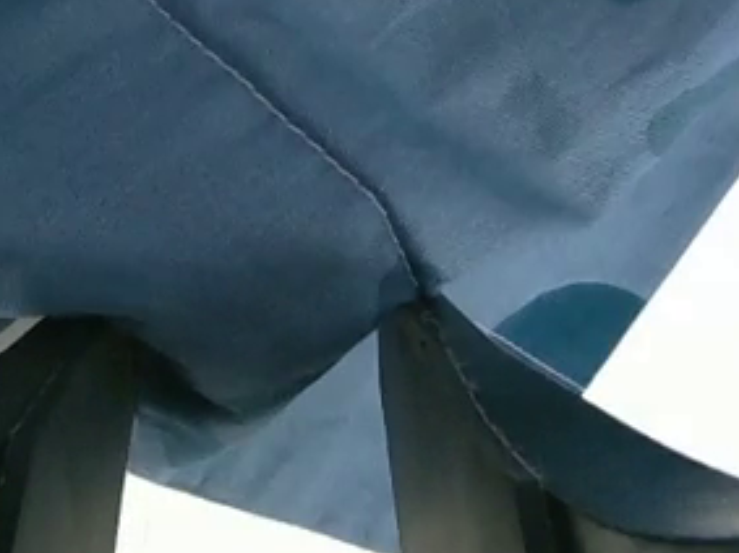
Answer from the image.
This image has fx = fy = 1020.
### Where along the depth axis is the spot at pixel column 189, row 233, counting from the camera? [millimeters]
About 130 millimeters.

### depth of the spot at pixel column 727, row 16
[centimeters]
15.9 centimeters or so.

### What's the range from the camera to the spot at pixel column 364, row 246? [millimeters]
145 millimeters.

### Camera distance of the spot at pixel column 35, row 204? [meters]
Around 0.120 meters.

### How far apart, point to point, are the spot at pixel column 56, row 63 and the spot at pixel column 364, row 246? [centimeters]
It comes to 5.1 centimeters.

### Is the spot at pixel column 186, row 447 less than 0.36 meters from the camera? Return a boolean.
True

